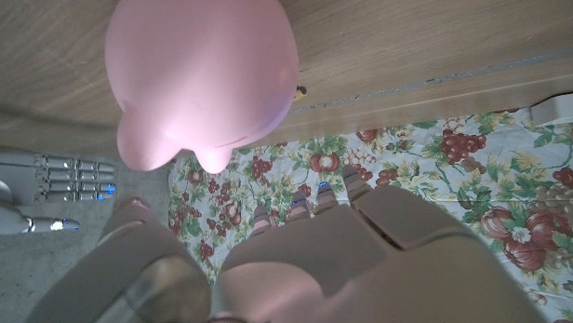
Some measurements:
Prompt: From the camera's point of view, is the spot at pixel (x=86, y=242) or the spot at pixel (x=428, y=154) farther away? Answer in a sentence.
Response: Of the spot at pixel (x=428, y=154) and the spot at pixel (x=86, y=242), the one farther from the camera is the spot at pixel (x=86, y=242).

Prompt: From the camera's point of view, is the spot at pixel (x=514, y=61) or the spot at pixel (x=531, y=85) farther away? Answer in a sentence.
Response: Of the spot at pixel (x=531, y=85) and the spot at pixel (x=514, y=61), the one farther from the camera is the spot at pixel (x=531, y=85).

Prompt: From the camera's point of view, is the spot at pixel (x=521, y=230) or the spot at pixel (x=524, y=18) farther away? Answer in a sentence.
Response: Of the spot at pixel (x=524, y=18) and the spot at pixel (x=521, y=230), the one farther from the camera is the spot at pixel (x=521, y=230).

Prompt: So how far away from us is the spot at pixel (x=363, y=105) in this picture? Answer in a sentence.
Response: The distance from the camera to the spot at pixel (x=363, y=105) is 426 mm.

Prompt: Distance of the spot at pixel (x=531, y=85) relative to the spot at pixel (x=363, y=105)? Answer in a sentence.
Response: The direct distance between the spot at pixel (x=363, y=105) and the spot at pixel (x=531, y=85) works out to 277 mm.

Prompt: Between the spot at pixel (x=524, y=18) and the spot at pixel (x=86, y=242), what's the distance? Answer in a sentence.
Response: The Euclidean distance from the spot at pixel (x=524, y=18) to the spot at pixel (x=86, y=242) measures 1177 mm.

